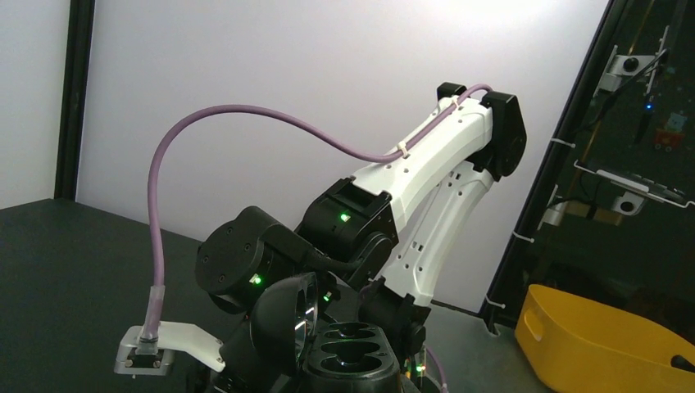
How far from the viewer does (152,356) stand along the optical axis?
260 millimetres

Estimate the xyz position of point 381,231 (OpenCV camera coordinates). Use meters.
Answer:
(0.027, 0.028, 0.314)

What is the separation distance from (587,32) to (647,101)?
165 mm

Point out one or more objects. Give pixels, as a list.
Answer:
- yellow bin (598, 345)
- case (361, 354)

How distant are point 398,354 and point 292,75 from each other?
0.54 metres

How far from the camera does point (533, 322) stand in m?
0.66

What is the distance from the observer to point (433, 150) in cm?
35.9

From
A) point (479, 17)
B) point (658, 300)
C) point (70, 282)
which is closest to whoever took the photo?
point (70, 282)

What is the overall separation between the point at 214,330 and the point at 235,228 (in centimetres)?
32.7

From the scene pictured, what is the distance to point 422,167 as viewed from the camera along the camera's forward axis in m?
0.35

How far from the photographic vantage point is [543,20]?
653 millimetres

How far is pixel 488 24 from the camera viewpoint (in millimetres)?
661

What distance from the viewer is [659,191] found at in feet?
1.89

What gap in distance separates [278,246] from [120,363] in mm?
145

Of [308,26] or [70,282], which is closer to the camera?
[70,282]

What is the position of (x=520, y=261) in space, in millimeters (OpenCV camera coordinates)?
(361, 132, 752)

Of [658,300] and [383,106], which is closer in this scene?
[383,106]

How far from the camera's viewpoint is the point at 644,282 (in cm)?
77.1
